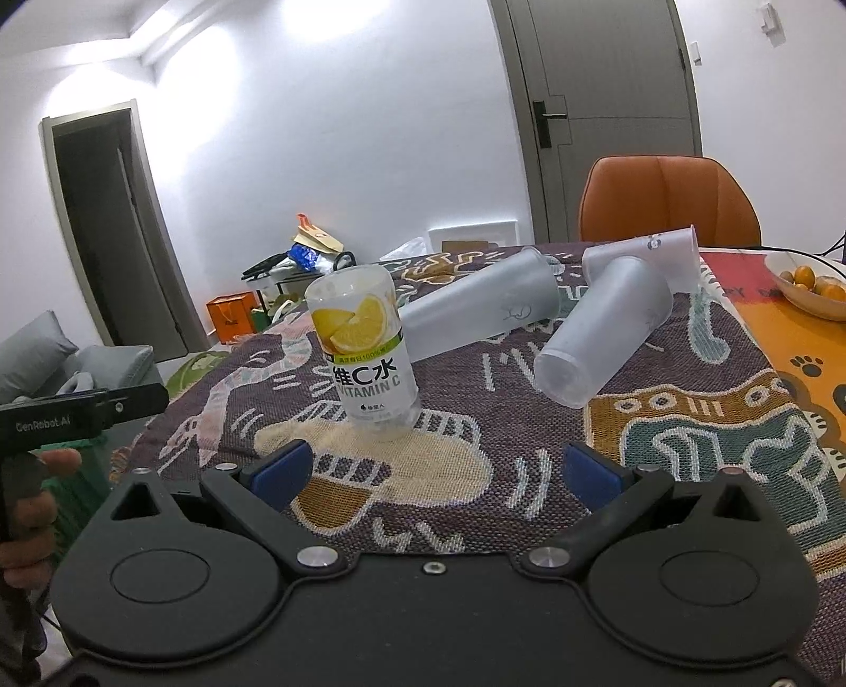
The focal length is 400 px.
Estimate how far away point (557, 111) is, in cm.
149.6
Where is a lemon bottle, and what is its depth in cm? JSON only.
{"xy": [353, 302], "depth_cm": 25.1}
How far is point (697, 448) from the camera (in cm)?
21.9
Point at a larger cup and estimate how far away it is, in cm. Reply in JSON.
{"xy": [627, 304], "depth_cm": 30.6}
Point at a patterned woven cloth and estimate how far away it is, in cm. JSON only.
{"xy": [697, 401], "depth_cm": 26.1}
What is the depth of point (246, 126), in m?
1.90
